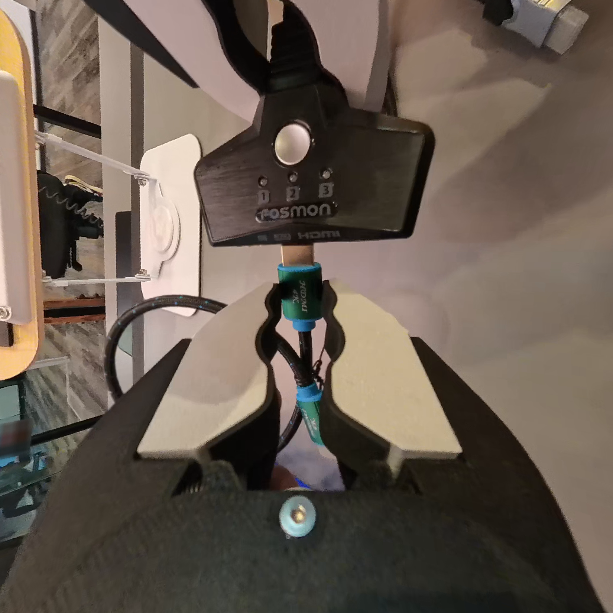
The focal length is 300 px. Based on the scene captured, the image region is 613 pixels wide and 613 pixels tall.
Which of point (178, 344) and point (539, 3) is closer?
point (178, 344)

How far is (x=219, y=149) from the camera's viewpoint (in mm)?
128

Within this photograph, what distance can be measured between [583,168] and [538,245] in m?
0.040

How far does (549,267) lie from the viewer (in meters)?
0.163

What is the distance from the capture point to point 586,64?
149 mm

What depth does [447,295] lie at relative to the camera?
0.644 feet

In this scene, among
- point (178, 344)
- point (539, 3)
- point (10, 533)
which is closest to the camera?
point (178, 344)

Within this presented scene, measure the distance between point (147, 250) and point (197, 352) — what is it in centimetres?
43.7

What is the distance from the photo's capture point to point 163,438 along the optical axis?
0.209 ft

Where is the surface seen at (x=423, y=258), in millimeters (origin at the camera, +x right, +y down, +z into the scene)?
(79, -33, 204)

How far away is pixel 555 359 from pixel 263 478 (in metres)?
0.211

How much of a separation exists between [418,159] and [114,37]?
0.652 m

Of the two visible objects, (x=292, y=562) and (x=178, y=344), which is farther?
(x=178, y=344)

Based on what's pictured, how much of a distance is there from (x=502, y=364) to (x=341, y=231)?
0.448ft

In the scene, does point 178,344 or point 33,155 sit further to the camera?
point 33,155

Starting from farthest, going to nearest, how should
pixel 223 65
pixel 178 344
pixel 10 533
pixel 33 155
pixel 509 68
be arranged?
1. pixel 10 533
2. pixel 33 155
3. pixel 509 68
4. pixel 223 65
5. pixel 178 344

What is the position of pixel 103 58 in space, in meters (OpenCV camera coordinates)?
(-0.356, -0.434, 0.519)

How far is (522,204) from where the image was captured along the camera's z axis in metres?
0.169

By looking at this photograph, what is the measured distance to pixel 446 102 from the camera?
7.44 inches

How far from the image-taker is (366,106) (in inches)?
4.75

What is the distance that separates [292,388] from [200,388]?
22.3 centimetres

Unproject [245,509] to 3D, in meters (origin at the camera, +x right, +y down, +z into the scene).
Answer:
(-0.010, 0.034, 0.049)

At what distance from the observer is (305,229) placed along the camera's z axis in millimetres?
121
